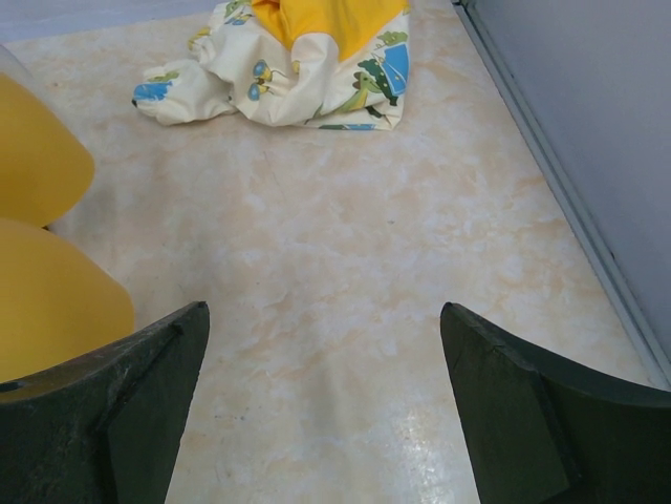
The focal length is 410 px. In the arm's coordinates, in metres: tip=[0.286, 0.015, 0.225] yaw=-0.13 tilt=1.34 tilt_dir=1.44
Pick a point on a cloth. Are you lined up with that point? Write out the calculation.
Cloth: pixel (325, 63)
Spot straight below the gripper: (331, 394)
Offset right in the image ≈ -0.004 m
Offset up in the image ≈ 0.281 m
Image right, in the arm's axes = (cos(yaw), sin(yaw)) = (cos(-0.13), sin(-0.13)) = (0.992, -0.130)
Image up, in the arm's axes = (-sin(yaw), cos(yaw)) = (0.130, 0.992)
Move = offset right × image right + offset up × image up = -0.004 × (0.992, -0.130) + 0.281 × (0.130, 0.992) = (0.033, 0.279) m
Target = tip + move = (0.286, 0.015) + (0.033, 0.279) = (0.319, 0.294) m
Length of the move = √(0.033² + 0.279²) = 0.281 m
Lined up (within 0.02 m)? 0.281 ≥ 0.02, so no
